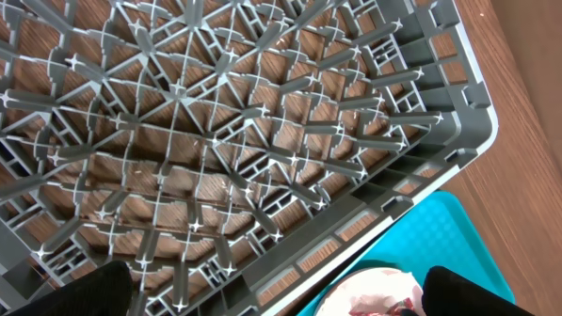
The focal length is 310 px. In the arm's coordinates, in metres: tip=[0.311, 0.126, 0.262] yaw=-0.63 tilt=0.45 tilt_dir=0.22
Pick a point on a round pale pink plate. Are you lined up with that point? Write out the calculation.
Round pale pink plate: pixel (375, 287)
Spot straight below the gripper: (206, 173)
Gap right in the picture: about 0.219 m
Gap up in the picture: about -0.161 m
Picture right, in the arm's axes = (cos(yaw), sin(yaw)) = (cos(-0.63), sin(-0.63)) = (0.808, -0.589)
Picture up, in the arm's axes = (-sin(yaw), cos(yaw)) = (0.589, 0.808)
Move = gap right * picture right + gap up * picture up = 0.219 * (0.808, -0.589) + (-0.161) * (0.589, 0.808) = (0.082, -0.259) m
Goal = tip + move = (0.311, 0.126) + (0.082, -0.259) = (0.393, -0.133) m
Length of the move = sqrt(0.082^2 + (-0.259)^2) = 0.272 m
Lined up (within 0.02 m)? 0.272 >= 0.02, so no
